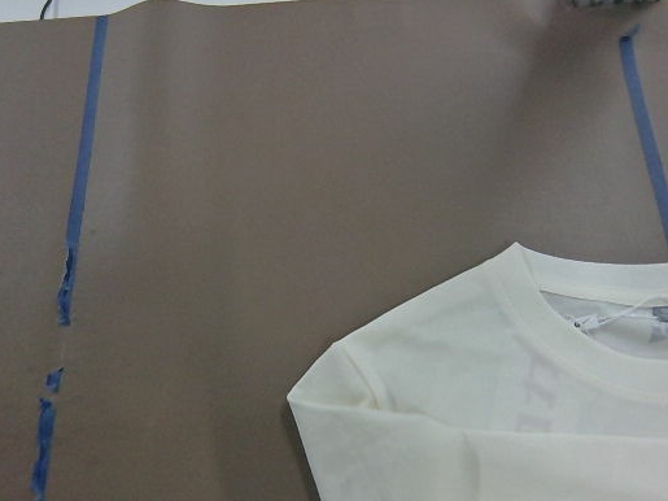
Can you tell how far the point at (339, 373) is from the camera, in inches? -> about 12.9 inches
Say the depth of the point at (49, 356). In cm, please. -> about 34.6 centimetres
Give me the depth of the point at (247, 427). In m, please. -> about 0.323 metres
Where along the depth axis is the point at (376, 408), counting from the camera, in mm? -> about 318 millimetres
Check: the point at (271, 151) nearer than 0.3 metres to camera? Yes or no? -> no
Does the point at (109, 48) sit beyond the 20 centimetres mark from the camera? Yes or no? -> yes
